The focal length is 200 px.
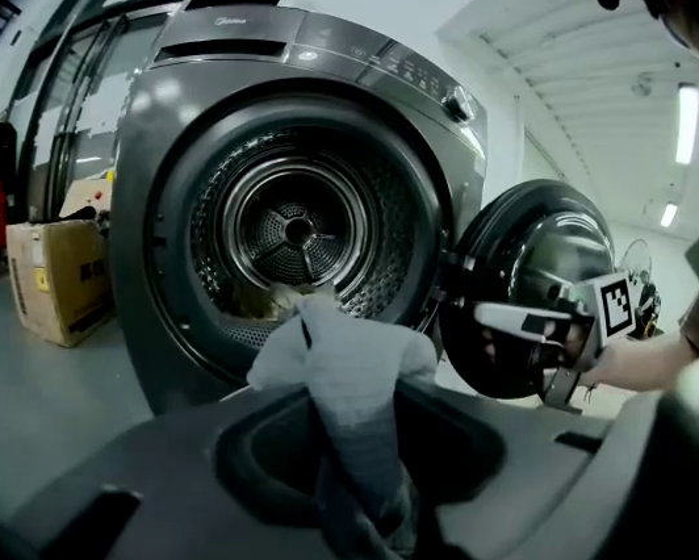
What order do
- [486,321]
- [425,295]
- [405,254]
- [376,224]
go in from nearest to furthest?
[486,321]
[425,295]
[405,254]
[376,224]

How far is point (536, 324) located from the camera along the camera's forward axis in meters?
0.146

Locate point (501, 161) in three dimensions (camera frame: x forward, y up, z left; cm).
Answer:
(137.9, 109.8, -136.7)

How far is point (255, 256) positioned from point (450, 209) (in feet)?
2.044

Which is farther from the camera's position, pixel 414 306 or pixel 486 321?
pixel 414 306

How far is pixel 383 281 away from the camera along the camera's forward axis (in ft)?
2.100

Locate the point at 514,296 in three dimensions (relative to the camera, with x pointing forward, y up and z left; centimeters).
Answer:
(24.9, -2.4, -25.2)

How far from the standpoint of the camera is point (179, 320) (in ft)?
0.733

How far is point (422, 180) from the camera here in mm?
285

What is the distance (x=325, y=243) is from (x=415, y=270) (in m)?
0.452

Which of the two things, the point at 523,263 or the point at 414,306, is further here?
the point at 414,306

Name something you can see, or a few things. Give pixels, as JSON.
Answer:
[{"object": "grey garment", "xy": [343, 372]}]

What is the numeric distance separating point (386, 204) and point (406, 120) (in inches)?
16.41

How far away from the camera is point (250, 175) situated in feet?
1.864

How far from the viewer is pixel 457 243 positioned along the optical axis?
0.310 metres

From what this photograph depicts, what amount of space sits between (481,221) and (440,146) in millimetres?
136

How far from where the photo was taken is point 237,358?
0.267 meters

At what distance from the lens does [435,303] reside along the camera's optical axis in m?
0.345
